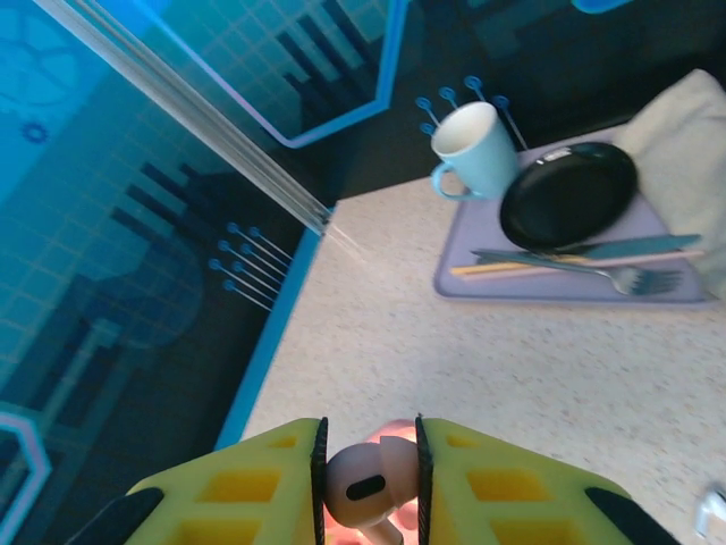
Between point (653, 463) and point (194, 491), the one lying at greater depth is point (653, 463).
The image puts the pink earbud at pixel (361, 492) at a depth of 78 mm.
The image puts point (363, 160) at a depth of 729 mm.
Of point (597, 470) and point (656, 127), the one farther from the camera is point (656, 127).
